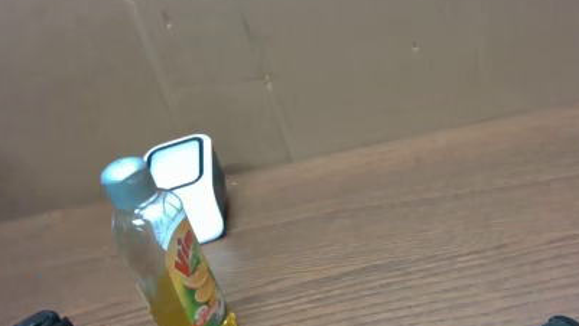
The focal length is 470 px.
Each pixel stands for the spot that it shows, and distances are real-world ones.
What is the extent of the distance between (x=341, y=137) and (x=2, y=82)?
0.491 m

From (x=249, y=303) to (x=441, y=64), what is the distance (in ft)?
1.198

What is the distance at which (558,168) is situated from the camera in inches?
17.67

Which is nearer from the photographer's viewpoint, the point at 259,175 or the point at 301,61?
the point at 301,61

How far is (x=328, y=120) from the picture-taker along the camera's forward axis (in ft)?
2.052

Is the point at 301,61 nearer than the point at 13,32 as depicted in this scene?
Yes

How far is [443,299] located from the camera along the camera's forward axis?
0.341m

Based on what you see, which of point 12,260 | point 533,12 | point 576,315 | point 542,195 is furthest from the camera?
point 12,260

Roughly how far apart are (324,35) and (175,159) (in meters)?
0.235

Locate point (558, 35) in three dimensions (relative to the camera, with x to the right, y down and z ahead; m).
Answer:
(0.314, -0.149, 0.528)

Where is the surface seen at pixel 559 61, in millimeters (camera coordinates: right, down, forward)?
(323, -122, 540)

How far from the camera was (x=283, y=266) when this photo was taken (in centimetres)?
44.3

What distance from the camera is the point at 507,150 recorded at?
0.508 meters

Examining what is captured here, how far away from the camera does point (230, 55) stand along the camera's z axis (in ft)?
1.999

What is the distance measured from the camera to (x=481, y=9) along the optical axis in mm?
531

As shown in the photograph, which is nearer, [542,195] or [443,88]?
[542,195]

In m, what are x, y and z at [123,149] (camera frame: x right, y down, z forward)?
(-0.243, -0.020, 0.703)

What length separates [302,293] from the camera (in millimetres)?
399

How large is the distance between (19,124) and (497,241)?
26.62 inches

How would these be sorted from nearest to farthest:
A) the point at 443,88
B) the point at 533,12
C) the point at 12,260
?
the point at 533,12
the point at 443,88
the point at 12,260

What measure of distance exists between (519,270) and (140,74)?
52.0 centimetres

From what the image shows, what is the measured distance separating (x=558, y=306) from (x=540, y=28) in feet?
1.174

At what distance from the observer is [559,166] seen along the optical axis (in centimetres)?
45.1
